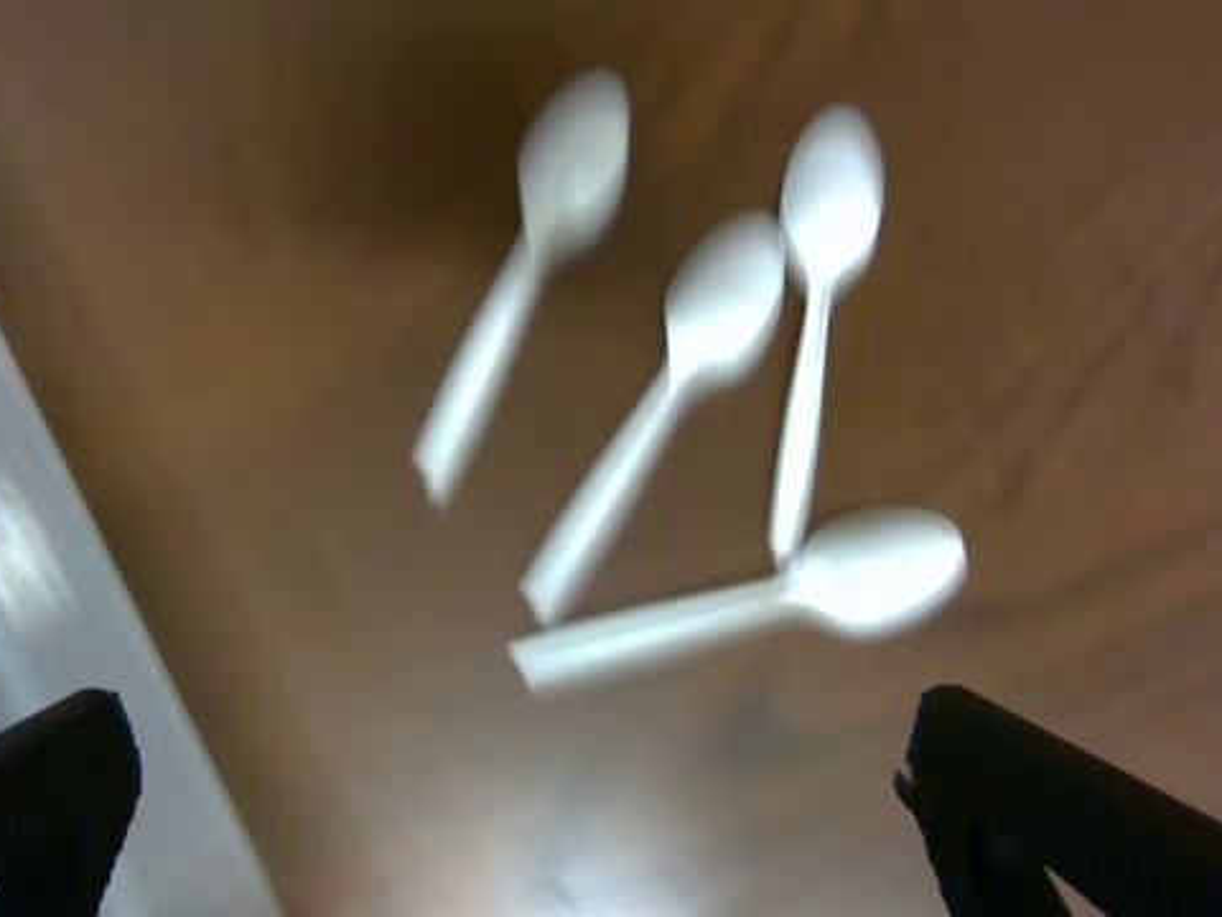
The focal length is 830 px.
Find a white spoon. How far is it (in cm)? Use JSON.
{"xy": [879, 571], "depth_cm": 30.0}
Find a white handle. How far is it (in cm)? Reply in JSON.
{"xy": [459, 416], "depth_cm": 32.1}
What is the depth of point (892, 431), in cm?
30.6
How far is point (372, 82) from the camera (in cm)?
33.5
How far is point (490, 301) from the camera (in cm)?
32.4
